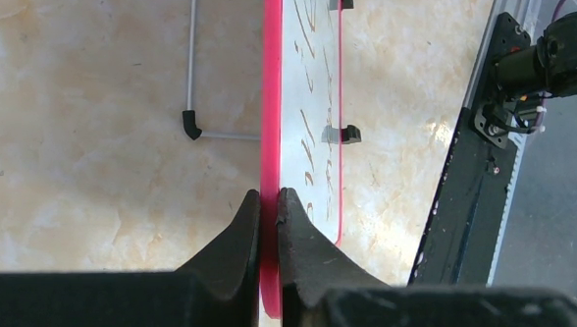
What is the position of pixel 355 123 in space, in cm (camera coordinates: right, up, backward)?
(7.2, 4.4, -46.0)

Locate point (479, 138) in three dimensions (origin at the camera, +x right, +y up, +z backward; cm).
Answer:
(25.0, 3.3, -56.4)

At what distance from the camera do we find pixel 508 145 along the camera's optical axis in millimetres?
594

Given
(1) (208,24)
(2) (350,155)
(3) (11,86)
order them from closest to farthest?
(3) (11,86)
(1) (208,24)
(2) (350,155)

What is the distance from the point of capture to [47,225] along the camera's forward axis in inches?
11.81

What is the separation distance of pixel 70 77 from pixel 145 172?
0.305 feet

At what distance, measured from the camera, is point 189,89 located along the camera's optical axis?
36.2 cm

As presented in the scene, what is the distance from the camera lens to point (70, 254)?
30.6cm

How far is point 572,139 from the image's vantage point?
68.8 centimetres

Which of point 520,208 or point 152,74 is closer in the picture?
point 152,74

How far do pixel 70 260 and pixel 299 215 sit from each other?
0.845 feet

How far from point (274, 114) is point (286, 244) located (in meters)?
0.059

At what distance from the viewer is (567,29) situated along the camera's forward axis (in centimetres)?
48.2

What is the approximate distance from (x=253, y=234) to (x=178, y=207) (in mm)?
264

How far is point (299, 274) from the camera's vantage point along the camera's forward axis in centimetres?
7.8

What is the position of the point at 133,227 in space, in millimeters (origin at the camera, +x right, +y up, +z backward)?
(-122, -50, -332)

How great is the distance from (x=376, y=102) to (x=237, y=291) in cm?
43.4

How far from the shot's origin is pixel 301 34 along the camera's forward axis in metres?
0.188

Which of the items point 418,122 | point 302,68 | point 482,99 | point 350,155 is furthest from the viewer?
point 482,99

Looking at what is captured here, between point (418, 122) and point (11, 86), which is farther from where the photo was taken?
point (418, 122)

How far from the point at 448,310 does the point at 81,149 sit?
0.329 metres

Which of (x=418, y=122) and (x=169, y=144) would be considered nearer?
(x=169, y=144)

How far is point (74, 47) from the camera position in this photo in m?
0.317
